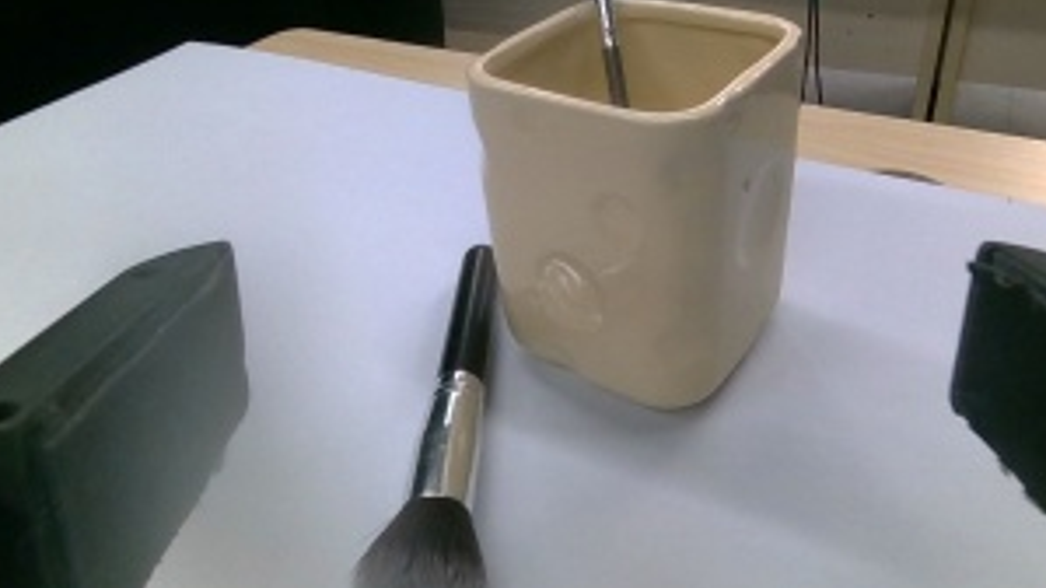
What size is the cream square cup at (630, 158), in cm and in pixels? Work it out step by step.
Physical size ~ 13.1 cm
Endpoints: (622, 392), (636, 0)
Apparent size = sqrt((636 - 622)**2 + (392 - 0)**2) = 392 px
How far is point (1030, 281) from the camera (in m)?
0.073
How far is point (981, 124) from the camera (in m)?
1.384
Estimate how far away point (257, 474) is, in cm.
24.4
